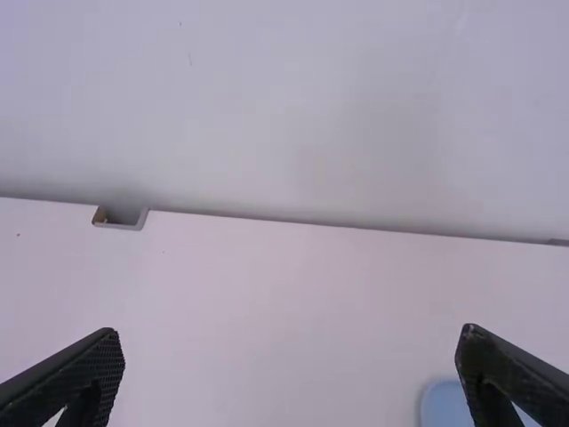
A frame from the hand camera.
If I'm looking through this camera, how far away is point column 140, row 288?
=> 0.387 m
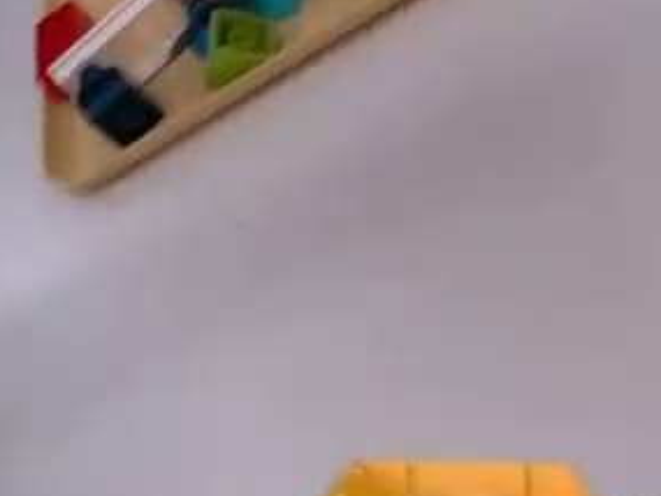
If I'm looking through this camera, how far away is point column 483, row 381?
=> 0.332 m
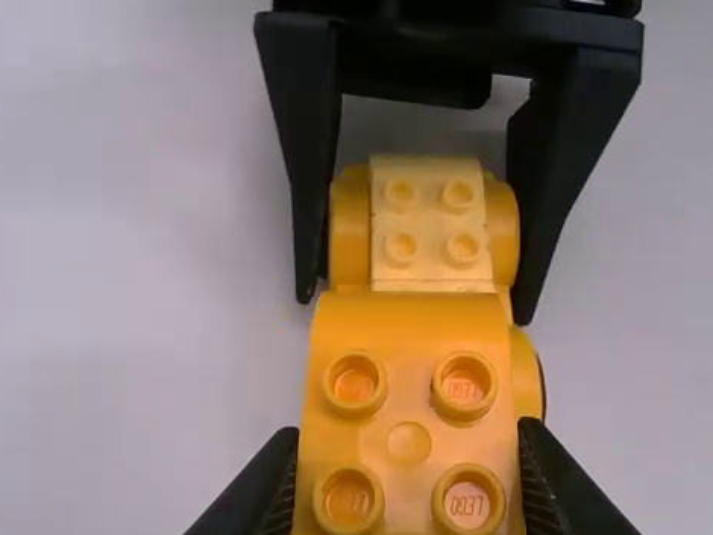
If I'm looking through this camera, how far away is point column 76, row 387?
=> 0.181 m
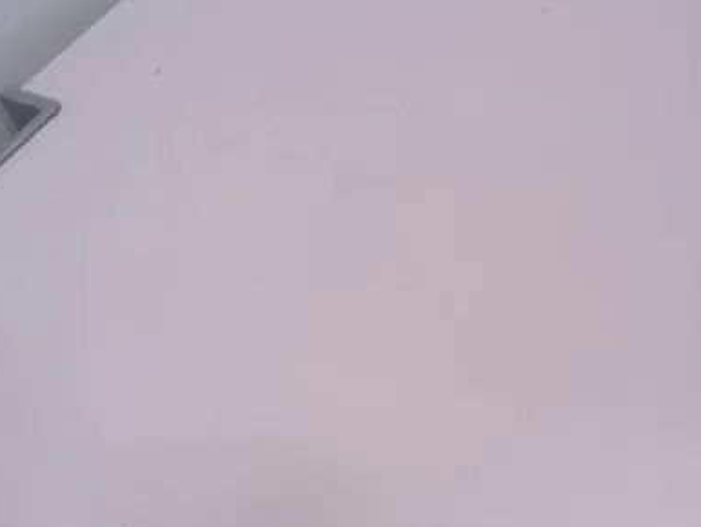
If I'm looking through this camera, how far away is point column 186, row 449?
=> 0.213 m
